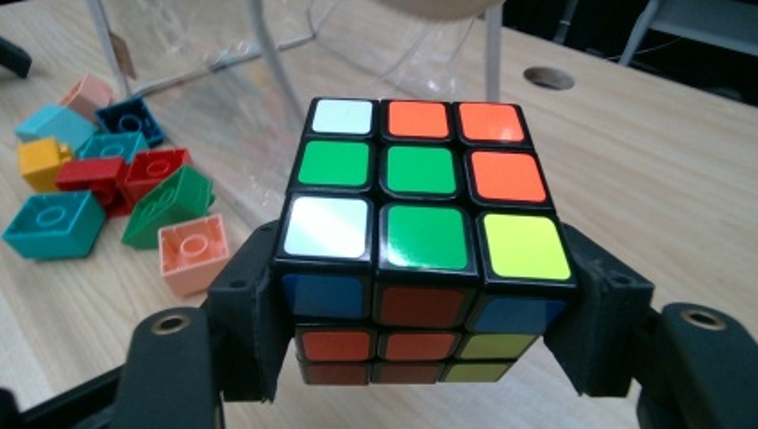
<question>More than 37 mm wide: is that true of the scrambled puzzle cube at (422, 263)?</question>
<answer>yes</answer>
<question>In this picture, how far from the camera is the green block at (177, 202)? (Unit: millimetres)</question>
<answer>199 mm</answer>
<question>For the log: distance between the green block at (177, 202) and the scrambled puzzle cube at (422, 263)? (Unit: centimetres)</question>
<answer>17.3 cm</answer>
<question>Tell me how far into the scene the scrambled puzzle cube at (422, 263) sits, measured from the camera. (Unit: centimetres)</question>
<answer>6.8 cm</answer>
